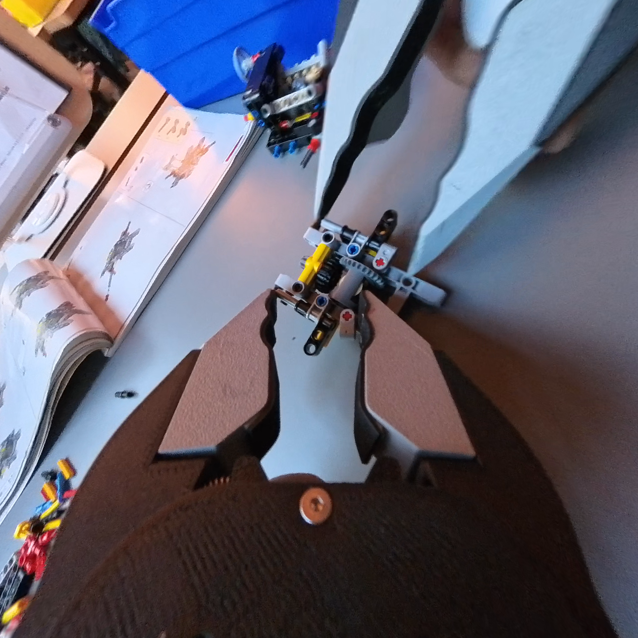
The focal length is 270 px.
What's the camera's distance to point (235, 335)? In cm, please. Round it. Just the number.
10
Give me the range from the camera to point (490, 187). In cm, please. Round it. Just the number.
10
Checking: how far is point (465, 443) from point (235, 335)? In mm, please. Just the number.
79
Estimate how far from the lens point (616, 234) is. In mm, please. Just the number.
120
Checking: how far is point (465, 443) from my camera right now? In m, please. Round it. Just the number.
0.06
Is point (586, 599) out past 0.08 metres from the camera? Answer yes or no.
No.
